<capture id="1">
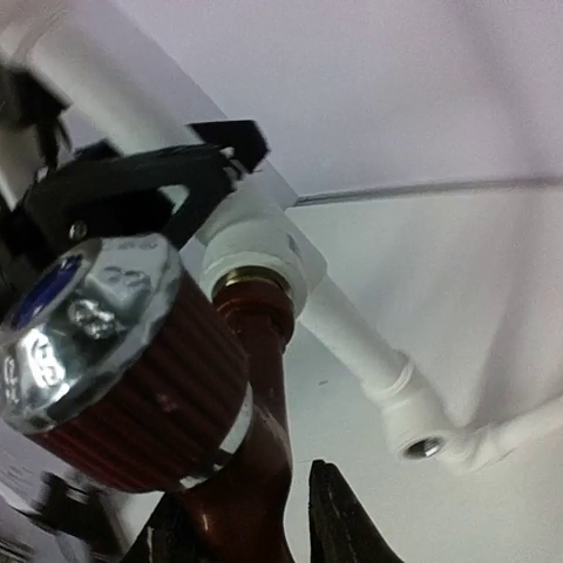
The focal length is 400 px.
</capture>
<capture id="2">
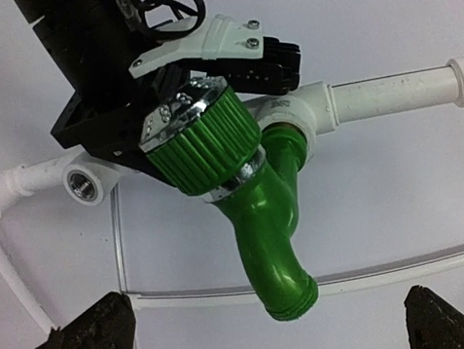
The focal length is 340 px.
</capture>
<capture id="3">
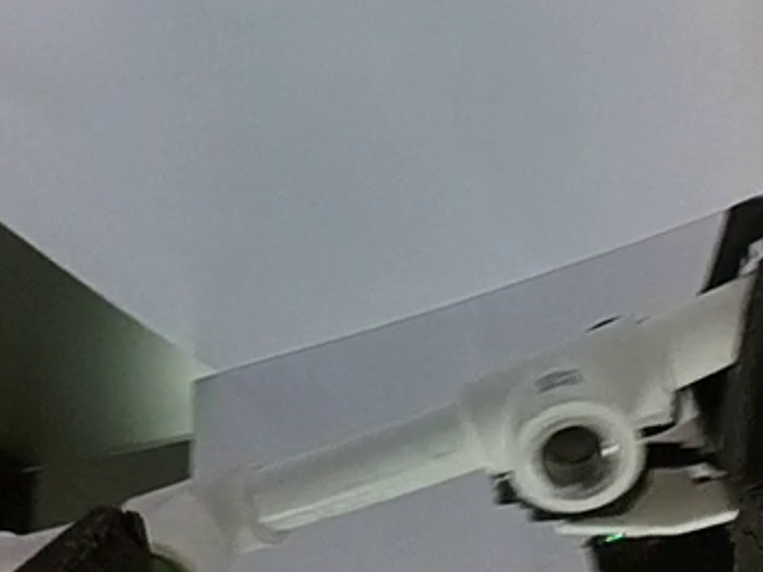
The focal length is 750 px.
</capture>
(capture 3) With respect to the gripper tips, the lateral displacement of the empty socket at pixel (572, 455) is 4.1 centimetres right.
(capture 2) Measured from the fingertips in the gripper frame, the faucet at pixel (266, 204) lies 0.3 centimetres left, 1.8 centimetres up and 3.3 centimetres forward.
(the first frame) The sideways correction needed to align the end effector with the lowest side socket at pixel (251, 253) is 0.3 centimetres left.
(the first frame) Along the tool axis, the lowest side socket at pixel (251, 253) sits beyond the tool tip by 6.5 centimetres.
